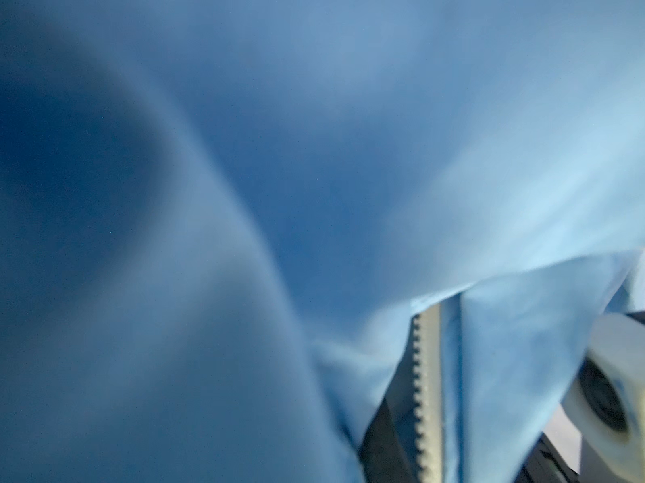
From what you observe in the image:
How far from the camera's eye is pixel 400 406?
0.293ft

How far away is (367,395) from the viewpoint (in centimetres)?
8.2

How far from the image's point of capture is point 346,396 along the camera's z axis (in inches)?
3.06

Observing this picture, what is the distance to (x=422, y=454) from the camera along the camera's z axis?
0.082m

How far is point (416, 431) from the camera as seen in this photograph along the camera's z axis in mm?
85

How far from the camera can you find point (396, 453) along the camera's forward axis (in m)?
0.065

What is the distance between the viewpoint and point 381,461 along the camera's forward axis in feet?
0.208
